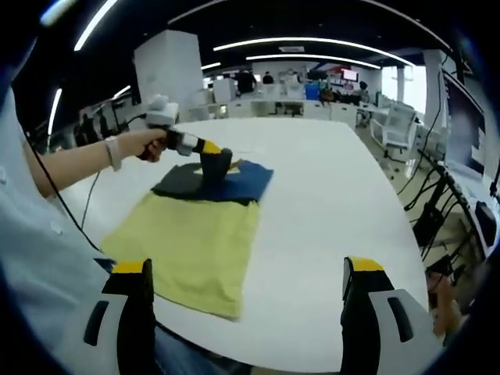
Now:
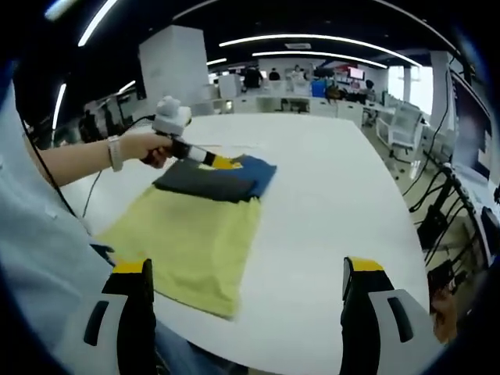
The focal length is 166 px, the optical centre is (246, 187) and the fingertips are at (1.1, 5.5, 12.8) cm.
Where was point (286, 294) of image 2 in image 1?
[287, 294]
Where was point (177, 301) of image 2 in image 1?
[181, 305]
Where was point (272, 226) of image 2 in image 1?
[271, 229]
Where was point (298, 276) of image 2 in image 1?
[298, 276]
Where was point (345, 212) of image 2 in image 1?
[341, 213]
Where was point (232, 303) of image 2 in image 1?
[236, 304]
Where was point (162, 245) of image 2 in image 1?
[163, 250]
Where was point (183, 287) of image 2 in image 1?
[186, 290]
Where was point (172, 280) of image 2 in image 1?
[175, 284]
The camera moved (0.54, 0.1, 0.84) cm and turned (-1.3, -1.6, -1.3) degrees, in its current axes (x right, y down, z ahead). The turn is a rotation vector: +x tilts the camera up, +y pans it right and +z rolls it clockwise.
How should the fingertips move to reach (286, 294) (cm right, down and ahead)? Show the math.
In image 1: (287, 294)
Lens distortion: too large to triangulate
Estimated depth ≈ 18.7 cm
Right of the camera ≈ 5.4 cm
Down from the camera ≈ 14.6 cm
From the fingertips = (right, down, depth) - fingertips = (5.4, 14.6, 18.7) - (1.1, 5.5, 12.8) = (4.3, 9.1, 5.9) cm
Between the fingers? no
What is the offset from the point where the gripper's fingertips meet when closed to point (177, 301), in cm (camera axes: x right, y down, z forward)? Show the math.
In image 1: (181, 305)
Lens distortion: too large to triangulate
Estimated depth ≈ 18.6 cm
Right of the camera ≈ -10.2 cm
Down from the camera ≈ 16.8 cm
From the fingertips = (right, down, depth) - fingertips = (-10.2, 16.8, 18.6) - (1.1, 5.5, 12.8) = (-11.3, 11.3, 5.8) cm
Between the fingers? no
